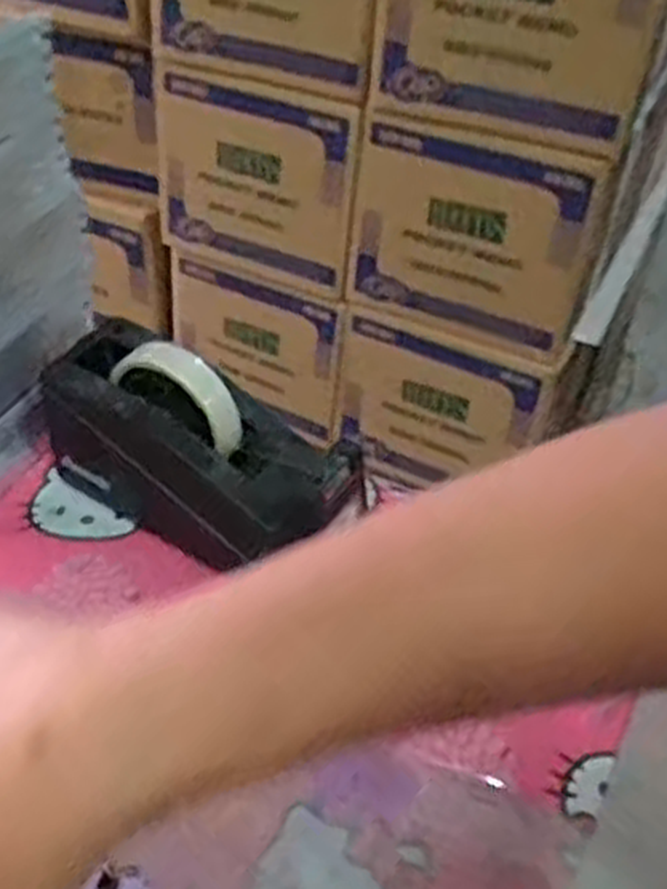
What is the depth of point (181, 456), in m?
0.601
